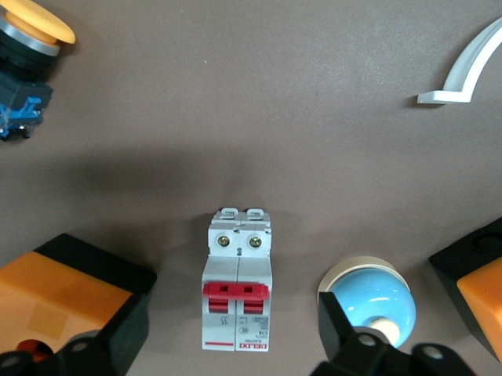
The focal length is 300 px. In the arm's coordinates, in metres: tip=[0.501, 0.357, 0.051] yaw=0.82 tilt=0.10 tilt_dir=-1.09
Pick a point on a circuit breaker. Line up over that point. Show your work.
Circuit breaker: at (238, 280)
Spot straight below the gripper: (232, 299)
Offset right in the picture: about 0.004 m
Offset up in the picture: about 0.016 m
Picture right, in the arm's axes = (cos(yaw), sin(yaw)) = (cos(0.82), sin(0.82)) = (0.682, 0.731)
Picture up, in the arm's axes = (-sin(yaw), cos(yaw)) = (-0.731, 0.682)
Move = offset right * picture right + offset up * picture up = 0.004 * (0.682, 0.731) + 0.016 * (-0.731, 0.682) = (-0.009, 0.014) m
New position = tip + move = (0.501, 0.357) + (-0.009, 0.014) = (0.492, 0.371) m
Length of the move = sqrt((-0.009)^2 + 0.014^2) = 0.017 m
Lined up before moving (within 0.02 m)? 0.017 < 0.02, so yes
